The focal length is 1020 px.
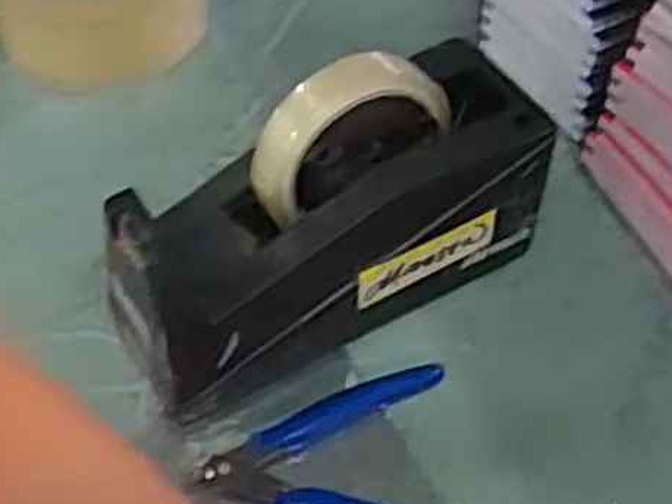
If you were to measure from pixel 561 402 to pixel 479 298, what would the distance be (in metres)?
0.067

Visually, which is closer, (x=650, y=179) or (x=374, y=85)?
(x=374, y=85)

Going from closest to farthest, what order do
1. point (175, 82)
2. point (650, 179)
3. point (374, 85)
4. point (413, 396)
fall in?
point (374, 85)
point (413, 396)
point (650, 179)
point (175, 82)

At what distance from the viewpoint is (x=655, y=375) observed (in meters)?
0.477

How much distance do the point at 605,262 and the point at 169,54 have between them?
28.3 cm

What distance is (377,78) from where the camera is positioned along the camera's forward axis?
1.385 feet

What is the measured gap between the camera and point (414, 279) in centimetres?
47.3

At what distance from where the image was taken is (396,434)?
1.503 ft

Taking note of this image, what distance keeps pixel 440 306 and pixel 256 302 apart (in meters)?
0.110

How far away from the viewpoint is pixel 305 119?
0.421 metres

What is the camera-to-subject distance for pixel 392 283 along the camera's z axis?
1.532 ft

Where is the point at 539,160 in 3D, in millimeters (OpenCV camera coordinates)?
(92, -42, 465)

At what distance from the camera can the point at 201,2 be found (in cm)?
61.0

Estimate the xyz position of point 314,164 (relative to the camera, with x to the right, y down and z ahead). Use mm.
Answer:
(-9, -37, 435)

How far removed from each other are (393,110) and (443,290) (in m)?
0.112

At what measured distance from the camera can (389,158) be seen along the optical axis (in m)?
0.450

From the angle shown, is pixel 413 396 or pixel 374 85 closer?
pixel 374 85

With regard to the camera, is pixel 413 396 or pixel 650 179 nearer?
pixel 413 396

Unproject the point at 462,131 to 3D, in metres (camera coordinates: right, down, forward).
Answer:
(0.056, -0.054, 0.452)

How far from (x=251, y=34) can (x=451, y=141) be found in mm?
218

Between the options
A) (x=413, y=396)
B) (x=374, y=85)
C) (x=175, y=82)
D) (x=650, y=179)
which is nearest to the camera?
(x=374, y=85)

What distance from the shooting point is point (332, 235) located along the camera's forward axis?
42.9 centimetres

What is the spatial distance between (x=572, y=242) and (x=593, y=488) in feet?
0.460
